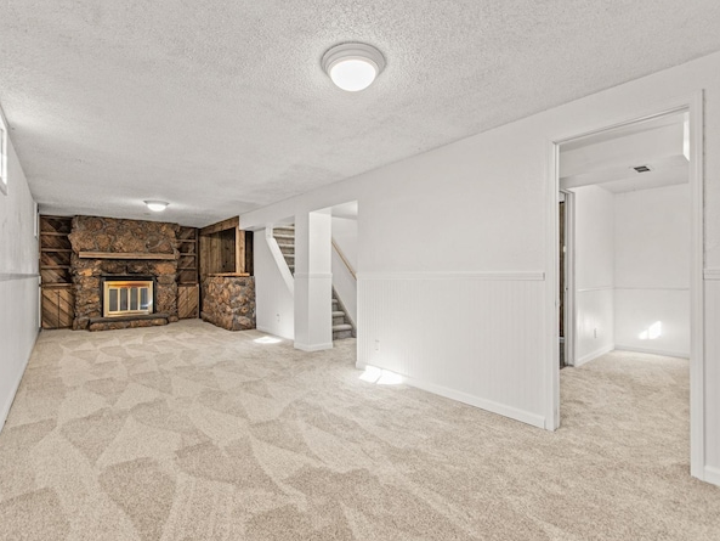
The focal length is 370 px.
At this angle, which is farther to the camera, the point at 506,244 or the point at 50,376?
the point at 50,376

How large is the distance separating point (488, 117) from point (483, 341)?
5.48 ft

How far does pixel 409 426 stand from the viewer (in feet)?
8.43

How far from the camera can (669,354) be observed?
477cm

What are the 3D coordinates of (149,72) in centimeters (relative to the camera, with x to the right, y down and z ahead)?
(-116, -109, 204)

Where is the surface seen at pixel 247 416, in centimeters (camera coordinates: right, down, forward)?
(-82, 106, 271)

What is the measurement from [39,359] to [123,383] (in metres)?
1.98

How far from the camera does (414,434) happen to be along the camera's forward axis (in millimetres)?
2432

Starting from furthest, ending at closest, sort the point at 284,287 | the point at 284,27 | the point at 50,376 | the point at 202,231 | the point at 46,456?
the point at 202,231 → the point at 284,287 → the point at 50,376 → the point at 46,456 → the point at 284,27

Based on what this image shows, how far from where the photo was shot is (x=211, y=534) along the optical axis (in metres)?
1.49

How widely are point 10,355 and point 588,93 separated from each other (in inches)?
187

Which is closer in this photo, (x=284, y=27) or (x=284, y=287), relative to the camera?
(x=284, y=27)

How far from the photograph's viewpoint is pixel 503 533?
1529 mm

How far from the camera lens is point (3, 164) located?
2.76 meters

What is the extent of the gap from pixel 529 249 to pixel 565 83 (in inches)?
41.8

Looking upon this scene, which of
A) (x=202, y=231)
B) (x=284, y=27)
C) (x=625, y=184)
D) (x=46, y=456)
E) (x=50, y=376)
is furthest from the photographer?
(x=202, y=231)

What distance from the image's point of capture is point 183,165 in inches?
153

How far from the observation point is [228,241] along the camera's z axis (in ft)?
30.2

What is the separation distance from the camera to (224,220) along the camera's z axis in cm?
769

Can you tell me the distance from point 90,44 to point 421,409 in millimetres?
3004

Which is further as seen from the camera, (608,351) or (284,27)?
(608,351)

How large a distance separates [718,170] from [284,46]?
2.26m

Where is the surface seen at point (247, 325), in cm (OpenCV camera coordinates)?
(-215, 104, 709)
